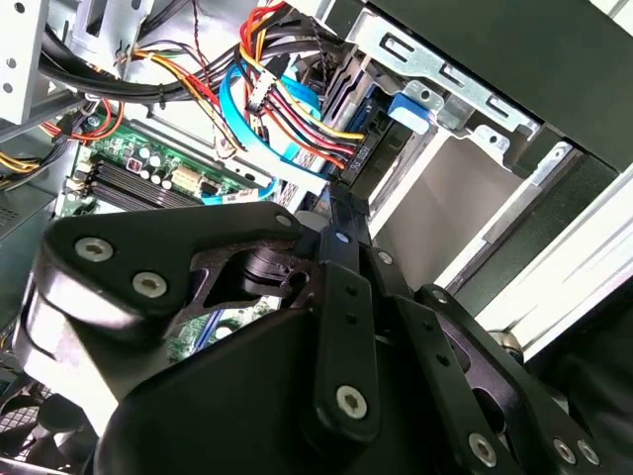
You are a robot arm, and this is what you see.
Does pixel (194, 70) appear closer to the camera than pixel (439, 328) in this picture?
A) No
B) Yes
A
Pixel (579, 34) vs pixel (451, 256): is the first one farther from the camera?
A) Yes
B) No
B
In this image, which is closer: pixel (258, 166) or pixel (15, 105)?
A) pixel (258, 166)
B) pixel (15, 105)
B
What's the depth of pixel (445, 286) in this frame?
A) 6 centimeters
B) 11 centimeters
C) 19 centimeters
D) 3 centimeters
C
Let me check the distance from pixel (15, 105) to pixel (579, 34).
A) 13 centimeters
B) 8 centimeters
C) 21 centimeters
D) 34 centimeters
C
